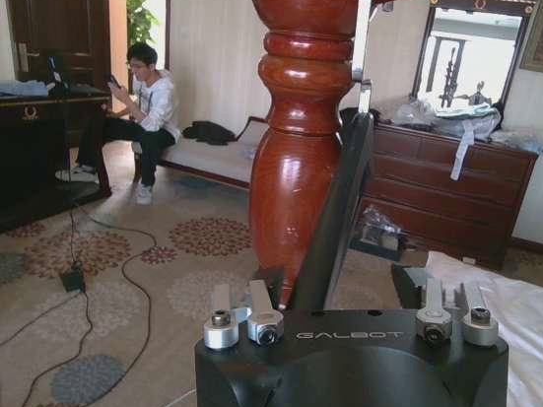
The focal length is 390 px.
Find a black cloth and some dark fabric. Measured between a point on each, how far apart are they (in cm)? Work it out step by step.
Black cloth: pixel (207, 132), depth ≈ 367.6 cm
Dark fabric: pixel (116, 128), depth ≈ 309.1 cm
Gap in the image plane ≈ 56.7 cm
Depth gap = 367.6 - 309.1 = 58.5 cm
Distance = √(gap in the image plane² + depth gap²) = √(56.7² + 58.5²) = 81.5 cm
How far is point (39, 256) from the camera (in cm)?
218.5
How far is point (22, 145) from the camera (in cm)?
253.1
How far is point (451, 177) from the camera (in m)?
2.777
